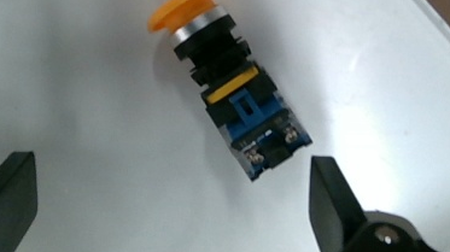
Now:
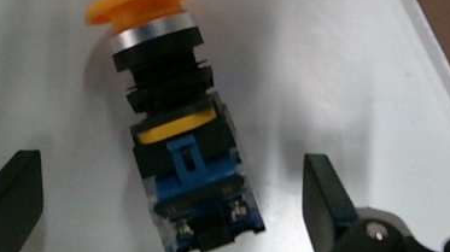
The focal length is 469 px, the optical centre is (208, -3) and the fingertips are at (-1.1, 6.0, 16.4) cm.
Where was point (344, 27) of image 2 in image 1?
out of view
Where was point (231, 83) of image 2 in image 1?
[263, 47]
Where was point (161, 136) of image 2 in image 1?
[223, 94]
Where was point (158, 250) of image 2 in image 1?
[242, 174]
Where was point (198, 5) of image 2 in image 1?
out of view
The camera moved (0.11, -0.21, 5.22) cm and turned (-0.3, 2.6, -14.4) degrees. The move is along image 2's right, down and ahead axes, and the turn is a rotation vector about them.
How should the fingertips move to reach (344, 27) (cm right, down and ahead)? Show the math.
In image 1: out of view, so can't triangulate
Estimated depth: about 16.9 cm
Right of the camera = (x - centre x) * depth / focal length = (344 - 208) * 16.9 / 469 = 4.9 cm
Down from the camera = (y - centre y) * depth / focal length = (27 - (-3)) * 16.9 / 469 = 1.1 cm
From the fingertips = (right, down, depth) - fingertips = (4.9, 1.1, 16.9) - (-1.1, 6.0, 16.4) = (6.0, -4.9, 0.5) cm
Would the fingertips close on that exact spot? no
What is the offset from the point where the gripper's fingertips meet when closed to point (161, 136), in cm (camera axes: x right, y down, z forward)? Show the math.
In image 1: (223, 94)
Lens distortion: small
Without the rotation = (223, 94) rotated by (0.3, -2.6, 14.4) degrees = (178, 90)
Parallax in y = 90 - 136 = -46 px
Pixels from centre = 90 - (-3) = 93 px
Depth = (focal length * move down - pixels from centre * move ahead) / parallax = (469 * (-0.21) - 93 * 5.22) / (-46) = (-98.49 - 485.46) / (-46) = -583.95 / (-46) = 12.7 cm
Right of the camera = (x - centre x) * depth / focal length = (161 - 208) * 12.7 / 469 = -1.3 cm
Down from the camera = (y - centre y) * depth / focal length = (136 - (-3)) * 12.7 / 469 = 3.8 cm
From the fingertips = (right, down, depth) - fingertips = (-1.3, 3.8, 12.7) - (-1.1, 6.0, 16.4) = (-0.2, -2.2, -3.7) cm
Would the fingertips close on that exact spot? no
